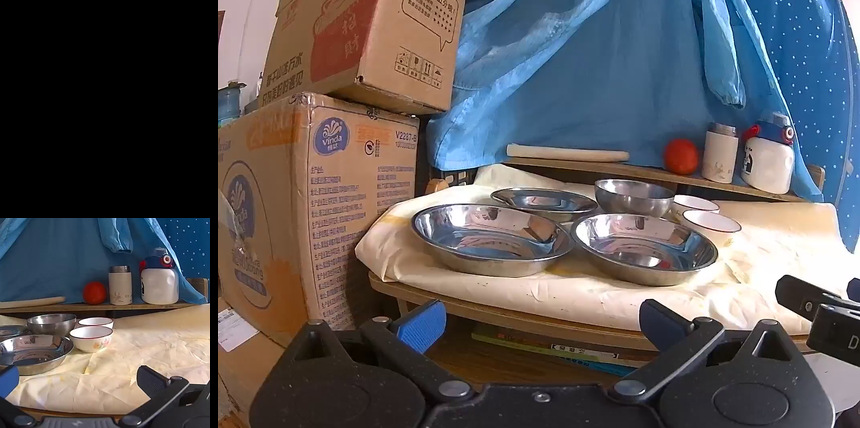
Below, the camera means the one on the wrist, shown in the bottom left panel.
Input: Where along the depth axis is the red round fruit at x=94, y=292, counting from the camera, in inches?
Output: 20.4 in.
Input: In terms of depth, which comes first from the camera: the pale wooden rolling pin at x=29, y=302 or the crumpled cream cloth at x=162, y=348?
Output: The crumpled cream cloth.
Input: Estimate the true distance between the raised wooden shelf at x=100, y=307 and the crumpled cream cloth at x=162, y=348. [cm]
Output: 23.1 cm.
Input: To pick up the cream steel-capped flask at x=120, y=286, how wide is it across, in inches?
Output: 2.5 in.
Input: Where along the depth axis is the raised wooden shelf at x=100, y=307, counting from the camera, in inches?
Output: 20.3 in.
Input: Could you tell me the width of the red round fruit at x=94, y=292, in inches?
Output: 2.8 in.
